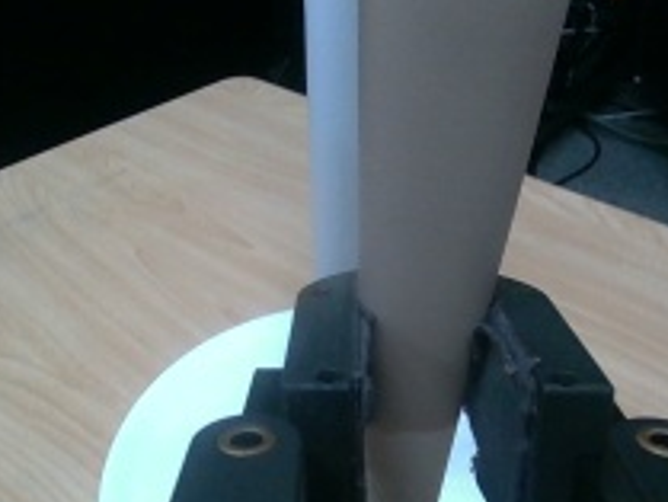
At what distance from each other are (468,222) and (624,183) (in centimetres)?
170.7

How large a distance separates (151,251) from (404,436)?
0.387 m

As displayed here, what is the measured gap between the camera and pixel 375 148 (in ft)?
0.252

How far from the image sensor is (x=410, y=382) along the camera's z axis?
3.57 inches

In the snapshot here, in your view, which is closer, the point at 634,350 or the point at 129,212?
the point at 634,350

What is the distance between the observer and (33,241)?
47.3 cm

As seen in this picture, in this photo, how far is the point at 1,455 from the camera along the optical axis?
0.322 metres

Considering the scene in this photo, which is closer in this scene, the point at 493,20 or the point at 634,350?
the point at 493,20

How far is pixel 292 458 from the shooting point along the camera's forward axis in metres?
0.066

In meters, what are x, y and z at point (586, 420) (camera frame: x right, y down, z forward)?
(0.027, 0.018, 0.072)

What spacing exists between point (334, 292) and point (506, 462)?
3.2 cm

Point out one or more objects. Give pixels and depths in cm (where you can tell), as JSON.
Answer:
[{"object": "white pole", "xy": [330, 97]}, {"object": "tan spatula", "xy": [449, 161], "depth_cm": 7.4}]

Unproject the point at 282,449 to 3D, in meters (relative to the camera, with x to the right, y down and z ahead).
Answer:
(-0.005, 0.020, 0.068)

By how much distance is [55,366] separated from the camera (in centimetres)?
37.1

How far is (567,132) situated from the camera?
1.850 metres

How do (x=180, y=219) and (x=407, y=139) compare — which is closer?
(x=407, y=139)

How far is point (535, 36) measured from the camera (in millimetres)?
68
